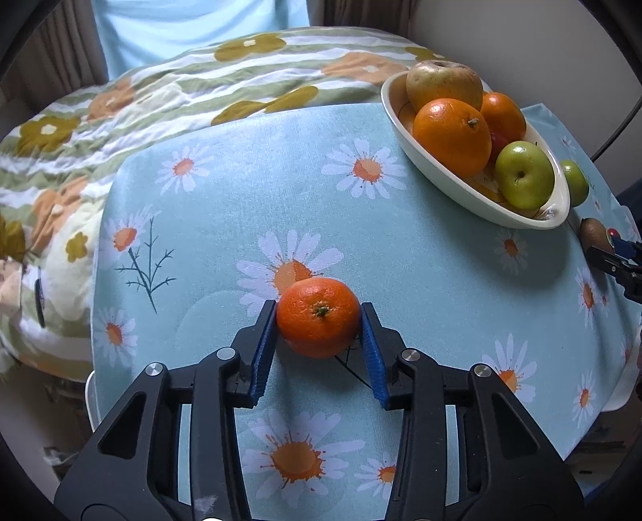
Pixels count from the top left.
Estimate the depth separation of the spot at pixel column 329, row 185 relative to the spot at pixel column 478, row 376. In m, please.
Answer:
The spot at pixel column 329, row 185 is 0.103 metres farther back.
I need to know which is nearer the camera, the spot at pixel column 293, row 330 or the spot at pixel column 139, row 194.
Answer:
Should be the spot at pixel column 293, row 330.
Next, the distance between the spot at pixel column 329, row 185 and the spot at pixel column 478, row 376. In m, please.
Answer:
I'd say 0.141 metres.
I need the actual distance from the spot at pixel column 139, row 194 to the spot at pixel column 141, row 164, not the on-screen one. In m, please.
Answer:
I get 0.038 metres.
Is the spot at pixel column 141, row 164 more than 0.08 metres from where the picture was taken? Return a boolean.
Answer:
True
Kindly provide the distance between the spot at pixel column 293, row 330 and the spot at pixel column 327, row 251. In m, please.
Answer:
0.056 metres or so.
I'd like the distance from the camera to the spot at pixel column 153, row 269. In m, please.
Answer:
0.133 metres, roughly.
